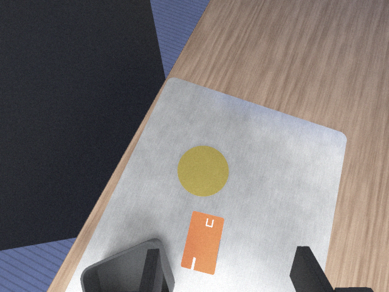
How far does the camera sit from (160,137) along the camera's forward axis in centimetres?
40.8

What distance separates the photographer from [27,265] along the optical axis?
45.60 inches

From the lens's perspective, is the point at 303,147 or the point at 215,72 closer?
the point at 303,147

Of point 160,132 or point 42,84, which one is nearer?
point 160,132

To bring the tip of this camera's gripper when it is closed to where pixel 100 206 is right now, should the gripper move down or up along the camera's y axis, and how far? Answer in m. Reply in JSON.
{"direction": "down", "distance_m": 0.044}

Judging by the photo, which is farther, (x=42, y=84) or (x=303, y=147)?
(x=42, y=84)

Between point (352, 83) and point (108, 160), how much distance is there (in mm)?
981

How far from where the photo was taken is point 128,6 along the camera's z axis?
75.2 centimetres

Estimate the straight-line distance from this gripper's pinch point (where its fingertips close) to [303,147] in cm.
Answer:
35.3

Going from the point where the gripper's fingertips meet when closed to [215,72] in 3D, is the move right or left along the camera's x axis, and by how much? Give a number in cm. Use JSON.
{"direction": "right", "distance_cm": 2.7}

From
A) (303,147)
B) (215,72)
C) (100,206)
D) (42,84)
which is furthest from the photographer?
(42,84)

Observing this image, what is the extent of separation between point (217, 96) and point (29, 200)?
657mm

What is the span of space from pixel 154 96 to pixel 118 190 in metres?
0.990

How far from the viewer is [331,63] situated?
1.520ft

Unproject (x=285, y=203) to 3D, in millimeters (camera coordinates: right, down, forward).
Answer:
(154, 99, 372)

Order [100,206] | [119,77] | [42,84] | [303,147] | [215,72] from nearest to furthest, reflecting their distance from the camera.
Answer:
1. [100,206]
2. [303,147]
3. [215,72]
4. [42,84]
5. [119,77]

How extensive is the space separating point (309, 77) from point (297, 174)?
21.0 centimetres

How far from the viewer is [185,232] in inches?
14.07

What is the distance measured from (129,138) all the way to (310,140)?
0.966 meters

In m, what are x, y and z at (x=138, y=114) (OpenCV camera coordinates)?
(-0.301, -0.168, 1.174)

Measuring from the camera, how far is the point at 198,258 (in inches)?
13.58

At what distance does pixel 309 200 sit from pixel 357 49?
0.353 metres

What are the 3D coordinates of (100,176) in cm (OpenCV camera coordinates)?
(-45.0, 14.7, 104.9)

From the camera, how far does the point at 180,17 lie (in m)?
1.691

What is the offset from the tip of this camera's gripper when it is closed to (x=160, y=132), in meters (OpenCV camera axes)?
(-0.079, -0.083, 0.303)

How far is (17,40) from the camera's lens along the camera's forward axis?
1.508ft

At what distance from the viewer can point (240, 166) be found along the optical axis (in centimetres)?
39.2
